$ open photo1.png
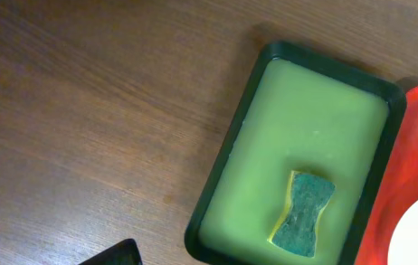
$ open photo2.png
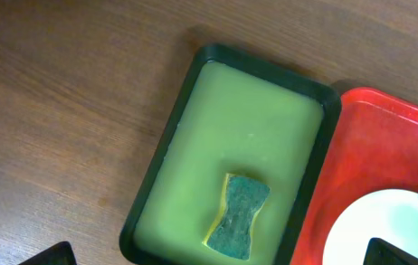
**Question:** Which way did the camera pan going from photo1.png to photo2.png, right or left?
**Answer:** right

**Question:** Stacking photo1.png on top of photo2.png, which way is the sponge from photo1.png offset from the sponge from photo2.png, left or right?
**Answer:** right

